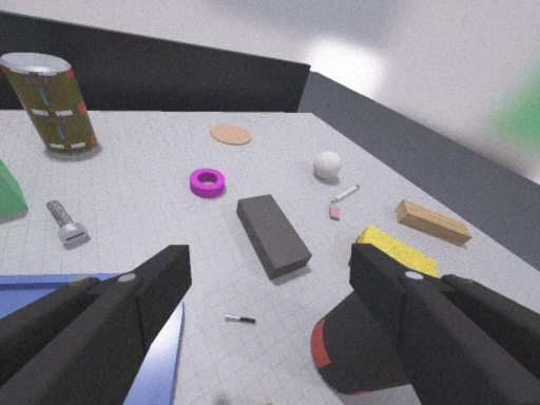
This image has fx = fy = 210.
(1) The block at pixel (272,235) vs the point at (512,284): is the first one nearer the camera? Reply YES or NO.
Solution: YES
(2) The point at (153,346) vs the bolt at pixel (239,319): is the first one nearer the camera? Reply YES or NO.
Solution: YES
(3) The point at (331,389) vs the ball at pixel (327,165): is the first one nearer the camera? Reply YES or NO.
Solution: YES
